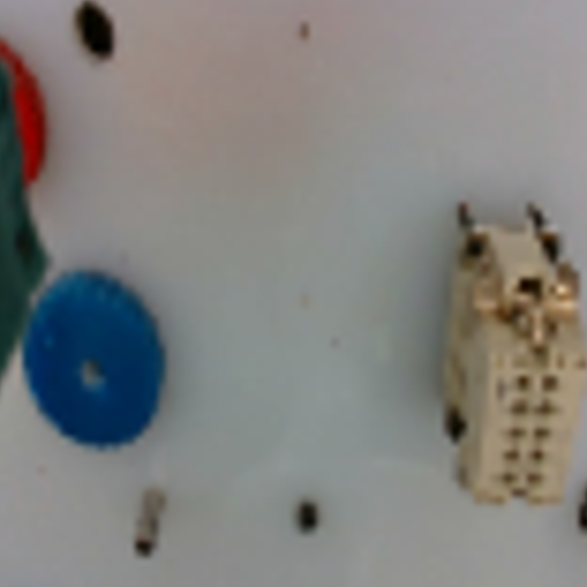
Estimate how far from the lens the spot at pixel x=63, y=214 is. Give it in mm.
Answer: 256
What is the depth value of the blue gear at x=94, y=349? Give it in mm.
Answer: 273
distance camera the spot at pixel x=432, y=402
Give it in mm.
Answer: 268
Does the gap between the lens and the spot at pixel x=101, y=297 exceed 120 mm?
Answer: yes
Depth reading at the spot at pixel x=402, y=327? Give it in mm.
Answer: 254
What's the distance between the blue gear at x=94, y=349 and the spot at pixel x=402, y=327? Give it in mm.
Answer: 150
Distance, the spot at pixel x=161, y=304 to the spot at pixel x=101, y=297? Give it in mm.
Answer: 29
